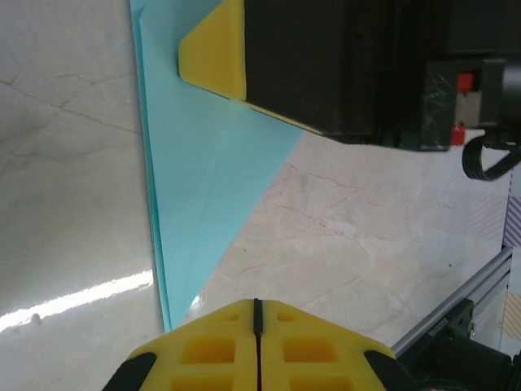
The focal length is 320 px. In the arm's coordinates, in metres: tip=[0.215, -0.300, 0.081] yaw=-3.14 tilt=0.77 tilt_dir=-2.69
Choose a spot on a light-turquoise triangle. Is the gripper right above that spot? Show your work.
Light-turquoise triangle: at (212, 179)
Where the gripper would land: (161, 261)
Offset right in the picture ≈ 0.027 m
Offset up in the picture ≈ 0.035 m
Picture right, in the arm's axes = (cos(yaw), sin(yaw)) = (cos(-3.14), sin(-3.14)) = (-1.000, -0.002)
Picture up, in the arm's axes = (-sin(yaw), cos(yaw)) = (0.002, -1.000)
Move = offset right × picture right + offset up × picture up = 0.027 × (-1.000, -0.002) + 0.035 × (0.002, -1.000) = (-0.027, -0.035) m
Goal = tip + move = (0.215, -0.300) + (-0.027, -0.035) = (0.188, -0.335) m
Distance to move = √((-0.027)² + (-0.035)²) = 0.044 m
Lined up (within 0.02 m)? 0.044 ≥ 0.02, so no
